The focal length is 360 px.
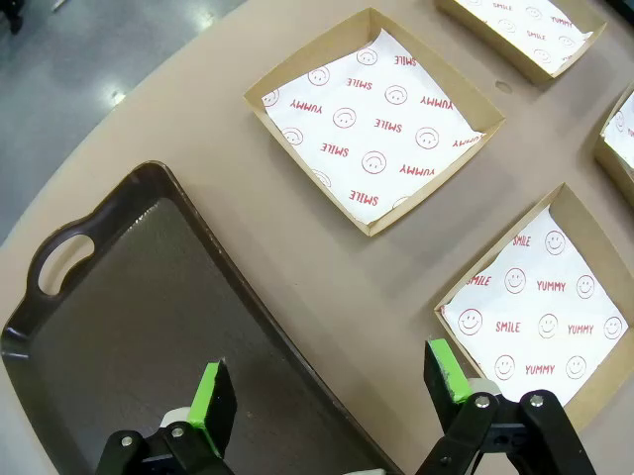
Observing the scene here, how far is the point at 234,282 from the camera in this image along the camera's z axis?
25.1cm

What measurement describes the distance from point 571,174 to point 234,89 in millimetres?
288

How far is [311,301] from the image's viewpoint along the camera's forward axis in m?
0.246

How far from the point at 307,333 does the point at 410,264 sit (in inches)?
3.37

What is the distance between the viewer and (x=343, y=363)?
23.6 cm

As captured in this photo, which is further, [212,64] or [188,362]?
[212,64]

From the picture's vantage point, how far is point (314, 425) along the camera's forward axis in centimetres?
22.9

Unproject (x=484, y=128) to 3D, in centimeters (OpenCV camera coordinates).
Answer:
(12.8, -8.7, 24.4)

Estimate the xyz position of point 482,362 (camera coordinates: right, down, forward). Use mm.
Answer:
(116, 84, 222)

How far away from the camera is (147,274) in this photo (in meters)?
0.264

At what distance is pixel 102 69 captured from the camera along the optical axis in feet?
3.090

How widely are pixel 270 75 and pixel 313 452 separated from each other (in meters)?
0.284

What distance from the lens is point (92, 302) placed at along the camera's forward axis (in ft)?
0.882

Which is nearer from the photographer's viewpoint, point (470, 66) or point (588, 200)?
point (588, 200)

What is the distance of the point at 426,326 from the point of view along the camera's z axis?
23.3cm

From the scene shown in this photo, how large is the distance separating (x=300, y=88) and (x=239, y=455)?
29.0 centimetres

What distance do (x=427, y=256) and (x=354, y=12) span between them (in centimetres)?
22.8

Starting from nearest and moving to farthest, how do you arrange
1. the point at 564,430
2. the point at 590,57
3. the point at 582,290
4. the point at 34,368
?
the point at 564,430 → the point at 582,290 → the point at 590,57 → the point at 34,368

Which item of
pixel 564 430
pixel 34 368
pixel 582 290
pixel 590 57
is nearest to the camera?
pixel 564 430

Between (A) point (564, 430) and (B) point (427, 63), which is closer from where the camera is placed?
(A) point (564, 430)

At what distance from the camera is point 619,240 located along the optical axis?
21.8 centimetres

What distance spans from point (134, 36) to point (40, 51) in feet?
2.021

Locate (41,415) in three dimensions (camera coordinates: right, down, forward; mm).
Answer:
(-277, 173, 252)
